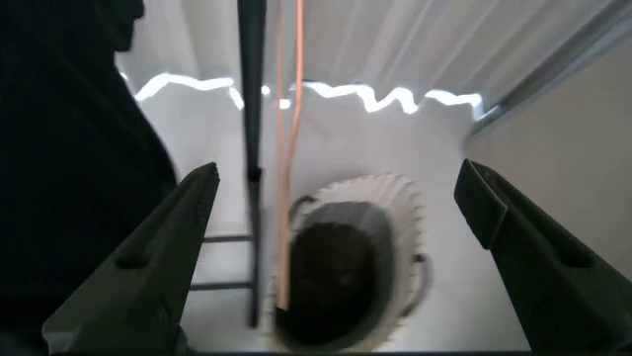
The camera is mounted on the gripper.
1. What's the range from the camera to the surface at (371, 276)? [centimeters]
The surface at (371, 276) sits about 103.1 cm away.
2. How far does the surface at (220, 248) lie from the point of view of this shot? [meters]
Estimated at 1.111 m.
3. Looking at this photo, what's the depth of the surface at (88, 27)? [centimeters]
It's roughly 35.9 cm from the lens.
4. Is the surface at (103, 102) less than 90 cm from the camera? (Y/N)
Y
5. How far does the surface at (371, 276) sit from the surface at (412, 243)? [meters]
Estimated: 0.297 m.
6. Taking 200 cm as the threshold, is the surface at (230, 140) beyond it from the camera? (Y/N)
N
